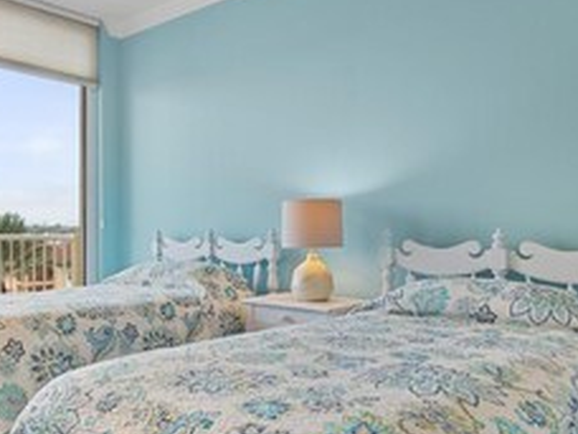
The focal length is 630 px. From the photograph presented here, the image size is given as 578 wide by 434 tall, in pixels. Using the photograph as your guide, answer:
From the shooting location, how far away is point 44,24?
4089 millimetres

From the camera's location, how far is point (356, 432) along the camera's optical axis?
113 cm

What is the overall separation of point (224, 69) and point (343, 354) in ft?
8.55

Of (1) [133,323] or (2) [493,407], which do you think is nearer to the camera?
(2) [493,407]

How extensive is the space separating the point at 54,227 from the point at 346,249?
2.23 meters

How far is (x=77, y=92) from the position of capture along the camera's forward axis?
178 inches

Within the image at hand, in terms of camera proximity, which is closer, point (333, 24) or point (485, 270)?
point (485, 270)

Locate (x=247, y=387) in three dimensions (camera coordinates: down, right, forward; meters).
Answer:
(0.38, -0.11, 1.40)

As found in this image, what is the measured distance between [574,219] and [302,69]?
1.59 metres

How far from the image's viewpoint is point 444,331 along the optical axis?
218 centimetres

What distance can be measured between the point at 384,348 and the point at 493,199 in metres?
1.28

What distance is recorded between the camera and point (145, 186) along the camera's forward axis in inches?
175

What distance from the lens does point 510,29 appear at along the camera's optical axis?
9.44 ft

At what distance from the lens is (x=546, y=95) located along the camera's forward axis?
2.79 meters

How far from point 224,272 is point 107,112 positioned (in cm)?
190

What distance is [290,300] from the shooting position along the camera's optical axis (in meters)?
3.17

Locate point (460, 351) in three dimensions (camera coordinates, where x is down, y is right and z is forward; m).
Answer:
(0.37, 0.44, 1.82)

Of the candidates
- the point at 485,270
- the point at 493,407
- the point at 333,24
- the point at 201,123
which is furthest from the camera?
the point at 201,123

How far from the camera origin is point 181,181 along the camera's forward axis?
420 cm

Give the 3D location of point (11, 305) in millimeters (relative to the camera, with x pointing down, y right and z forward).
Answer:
(383, -1215, 2568)

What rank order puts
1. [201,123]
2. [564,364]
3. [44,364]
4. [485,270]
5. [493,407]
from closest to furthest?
[493,407] → [564,364] → [44,364] → [485,270] → [201,123]

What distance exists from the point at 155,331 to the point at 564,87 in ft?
6.49

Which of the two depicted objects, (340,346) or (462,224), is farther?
(462,224)
